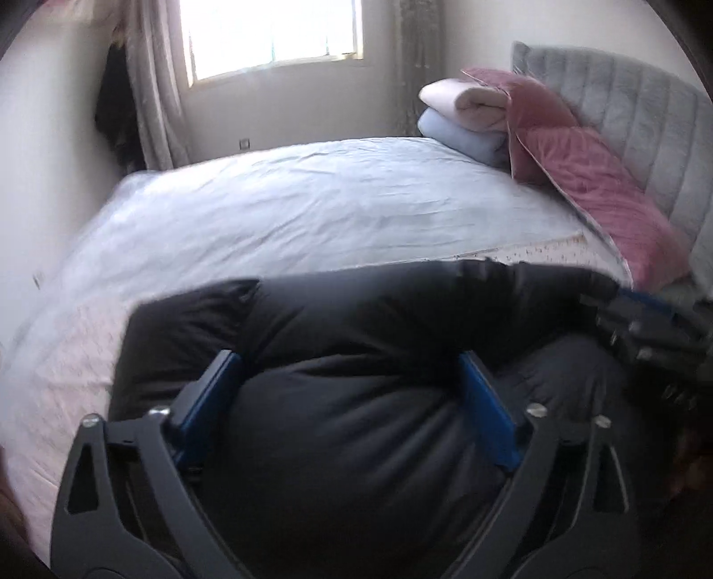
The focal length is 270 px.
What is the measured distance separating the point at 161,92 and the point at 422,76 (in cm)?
194.1

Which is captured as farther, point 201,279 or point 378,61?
point 378,61

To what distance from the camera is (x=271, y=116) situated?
1773 mm

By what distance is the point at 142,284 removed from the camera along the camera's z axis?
16.71 inches

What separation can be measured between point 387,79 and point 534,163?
1618 mm

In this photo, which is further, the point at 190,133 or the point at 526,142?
the point at 190,133

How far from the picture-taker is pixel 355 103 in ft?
5.950

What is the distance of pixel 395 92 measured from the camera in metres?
1.778

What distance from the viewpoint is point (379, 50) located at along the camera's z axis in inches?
60.58

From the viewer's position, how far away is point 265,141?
1.892 metres

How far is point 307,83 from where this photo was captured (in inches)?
65.28

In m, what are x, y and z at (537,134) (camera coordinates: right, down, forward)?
(0.675, -0.533, 0.682)

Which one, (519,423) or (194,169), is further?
(194,169)

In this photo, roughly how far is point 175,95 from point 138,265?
1.728 m

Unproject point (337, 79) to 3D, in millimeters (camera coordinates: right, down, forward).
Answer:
(-72, -1584, 1670)

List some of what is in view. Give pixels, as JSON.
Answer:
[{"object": "black padded jacket", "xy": [356, 311]}, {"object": "grey headboard", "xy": [632, 116]}, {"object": "pale blue sheet", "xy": [311, 200]}]

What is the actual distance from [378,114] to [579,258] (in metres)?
1.937

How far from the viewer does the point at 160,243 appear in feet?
1.732
